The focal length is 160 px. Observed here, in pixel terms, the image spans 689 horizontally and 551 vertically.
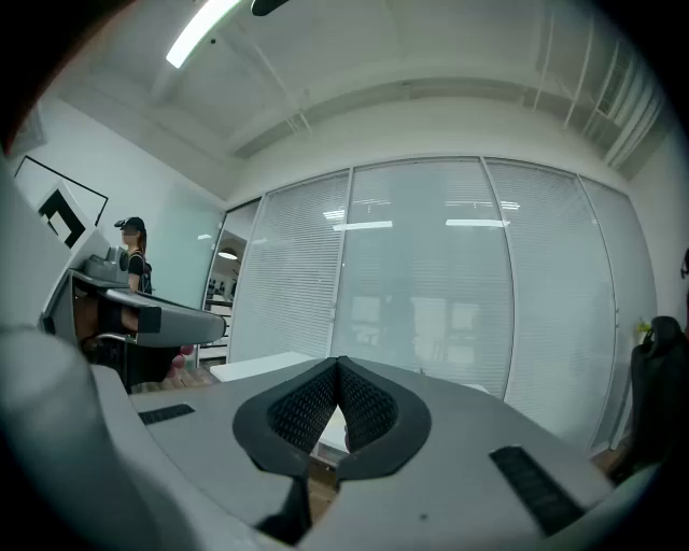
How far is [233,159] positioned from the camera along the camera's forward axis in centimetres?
207.4

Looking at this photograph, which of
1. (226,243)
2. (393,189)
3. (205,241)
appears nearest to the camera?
(393,189)

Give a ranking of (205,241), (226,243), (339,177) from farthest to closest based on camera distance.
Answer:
(226,243)
(205,241)
(339,177)

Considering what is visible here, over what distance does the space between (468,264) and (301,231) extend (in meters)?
1.236

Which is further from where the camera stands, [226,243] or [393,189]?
[226,243]

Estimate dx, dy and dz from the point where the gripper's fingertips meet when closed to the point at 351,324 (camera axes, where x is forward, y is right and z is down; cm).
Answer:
(88.2, 6.4, 24.1)

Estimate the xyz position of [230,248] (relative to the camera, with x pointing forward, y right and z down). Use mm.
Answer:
(2045, -1593, -419)

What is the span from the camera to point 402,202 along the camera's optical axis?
1048 mm

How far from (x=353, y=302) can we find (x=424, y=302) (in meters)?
0.426

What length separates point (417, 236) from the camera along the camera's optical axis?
37.75 inches

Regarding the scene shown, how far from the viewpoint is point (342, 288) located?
1.067 meters

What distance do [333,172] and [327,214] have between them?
464 millimetres

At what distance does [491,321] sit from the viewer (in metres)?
0.689

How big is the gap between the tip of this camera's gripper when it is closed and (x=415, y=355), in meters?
0.899

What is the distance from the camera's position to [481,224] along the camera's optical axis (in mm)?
812

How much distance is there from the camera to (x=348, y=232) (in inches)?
45.37

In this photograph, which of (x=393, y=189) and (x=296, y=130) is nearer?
(x=393, y=189)

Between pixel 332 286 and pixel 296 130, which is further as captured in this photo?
pixel 296 130

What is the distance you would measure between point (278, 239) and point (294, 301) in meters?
0.624

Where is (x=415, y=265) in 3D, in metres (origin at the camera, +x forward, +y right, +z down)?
(0.926, 0.436, -0.072)

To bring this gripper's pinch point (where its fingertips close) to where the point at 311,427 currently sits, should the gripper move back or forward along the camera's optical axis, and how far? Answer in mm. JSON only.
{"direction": "back", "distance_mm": 34}

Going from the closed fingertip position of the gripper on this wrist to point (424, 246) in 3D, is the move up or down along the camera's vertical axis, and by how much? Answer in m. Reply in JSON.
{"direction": "up", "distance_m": 0.239}

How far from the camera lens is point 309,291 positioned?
1.156 m

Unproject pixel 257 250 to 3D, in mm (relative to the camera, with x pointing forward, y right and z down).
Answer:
(1492, -835, -268)

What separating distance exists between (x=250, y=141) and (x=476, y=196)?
2993 millimetres

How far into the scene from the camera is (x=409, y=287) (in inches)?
35.78

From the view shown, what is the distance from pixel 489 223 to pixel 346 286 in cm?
102.6
